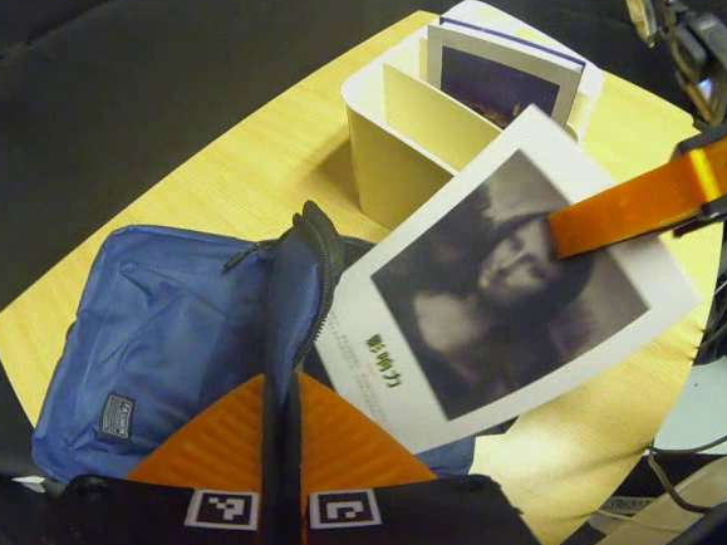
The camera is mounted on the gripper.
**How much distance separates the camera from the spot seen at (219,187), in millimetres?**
474 mm

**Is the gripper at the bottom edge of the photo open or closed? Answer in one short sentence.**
It is closed on the edge of the bag.

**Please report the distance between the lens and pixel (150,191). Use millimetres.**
463 mm

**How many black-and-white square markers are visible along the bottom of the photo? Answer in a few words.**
Two markers

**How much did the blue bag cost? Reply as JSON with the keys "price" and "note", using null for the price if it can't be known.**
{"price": null, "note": "The photo can't show what the bag cost."}

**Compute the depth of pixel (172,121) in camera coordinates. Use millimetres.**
412 mm

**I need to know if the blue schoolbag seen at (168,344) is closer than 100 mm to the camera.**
No

